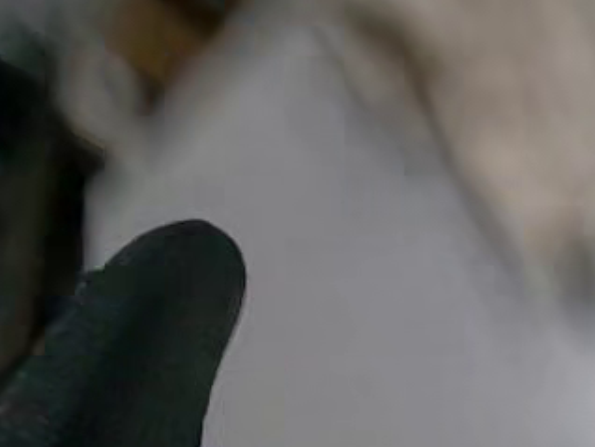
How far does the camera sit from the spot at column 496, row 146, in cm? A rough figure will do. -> Roughly 32 centimetres
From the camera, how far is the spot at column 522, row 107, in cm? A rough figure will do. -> Roughly 31 centimetres
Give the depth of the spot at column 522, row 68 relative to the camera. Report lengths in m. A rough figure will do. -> Roughly 0.31 metres
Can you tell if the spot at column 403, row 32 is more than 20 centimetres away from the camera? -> Yes
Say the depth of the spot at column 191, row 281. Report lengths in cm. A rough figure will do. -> Roughly 9 centimetres
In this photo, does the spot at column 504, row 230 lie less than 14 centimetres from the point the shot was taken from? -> No
